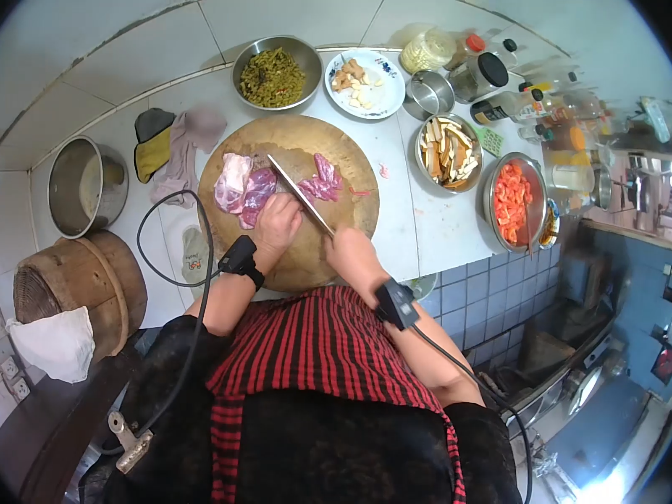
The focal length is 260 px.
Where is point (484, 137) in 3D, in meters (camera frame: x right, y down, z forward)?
(0.433, -0.330, 0.607)

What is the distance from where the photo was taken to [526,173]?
1.971 ft

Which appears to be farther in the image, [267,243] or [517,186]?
[517,186]

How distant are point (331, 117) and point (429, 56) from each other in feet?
0.91

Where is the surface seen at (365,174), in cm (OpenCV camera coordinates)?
(6.2, -15.9, 51.2)

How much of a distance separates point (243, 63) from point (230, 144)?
19.3 cm

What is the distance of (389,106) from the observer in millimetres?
532

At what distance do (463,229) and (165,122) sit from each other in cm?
80.1

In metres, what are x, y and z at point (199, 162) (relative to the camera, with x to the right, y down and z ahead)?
(-0.307, -0.204, 0.502)

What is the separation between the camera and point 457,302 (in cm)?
161.1

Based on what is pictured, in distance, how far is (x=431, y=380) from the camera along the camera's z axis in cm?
33.3

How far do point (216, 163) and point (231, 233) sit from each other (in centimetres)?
14.9

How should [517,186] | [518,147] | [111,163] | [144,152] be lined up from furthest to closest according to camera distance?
[518,147]
[517,186]
[144,152]
[111,163]

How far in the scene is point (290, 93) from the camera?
482mm

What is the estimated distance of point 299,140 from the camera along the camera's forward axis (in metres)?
0.48

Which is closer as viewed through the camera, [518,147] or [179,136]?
[179,136]

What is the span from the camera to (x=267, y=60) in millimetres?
431

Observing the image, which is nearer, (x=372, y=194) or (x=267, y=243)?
(x=267, y=243)

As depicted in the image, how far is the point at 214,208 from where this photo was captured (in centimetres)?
47.7

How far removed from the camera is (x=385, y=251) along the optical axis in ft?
2.06

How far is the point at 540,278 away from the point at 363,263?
2.40 metres

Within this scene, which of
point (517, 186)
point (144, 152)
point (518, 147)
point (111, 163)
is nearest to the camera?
point (111, 163)

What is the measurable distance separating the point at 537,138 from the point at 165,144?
1.07 metres
